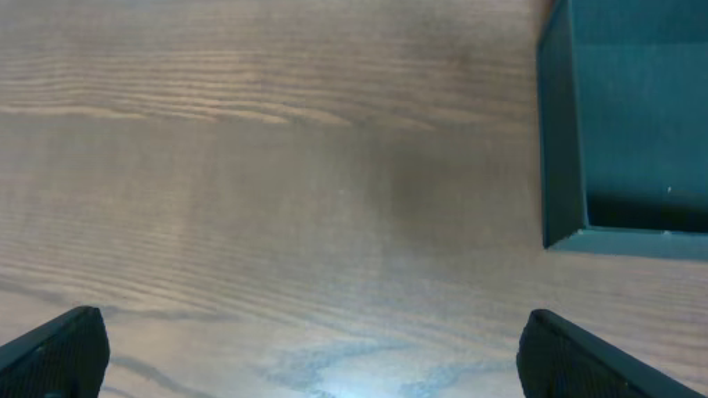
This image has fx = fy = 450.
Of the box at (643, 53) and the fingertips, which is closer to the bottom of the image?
The fingertips are nearer the bottom of the image than the box at (643, 53).
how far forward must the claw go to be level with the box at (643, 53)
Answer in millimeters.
309 millimeters forward.
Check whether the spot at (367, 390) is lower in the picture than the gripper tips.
Yes.
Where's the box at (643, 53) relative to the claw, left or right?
I'm going with right.
